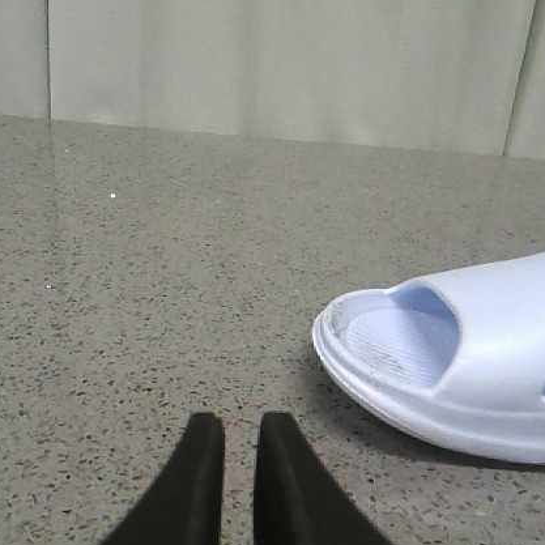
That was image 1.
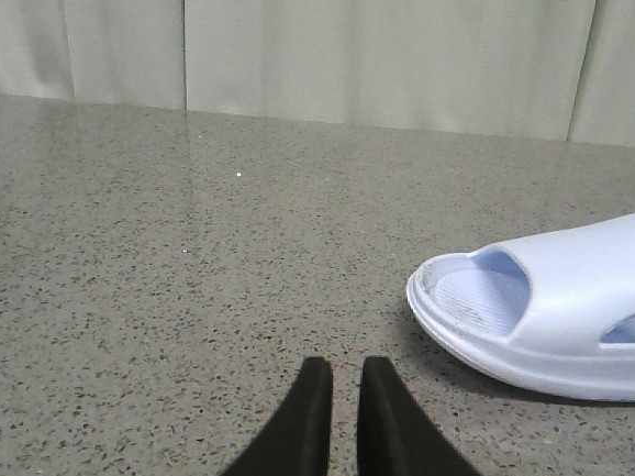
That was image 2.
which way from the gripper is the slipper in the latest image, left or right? right
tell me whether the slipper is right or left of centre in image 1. right
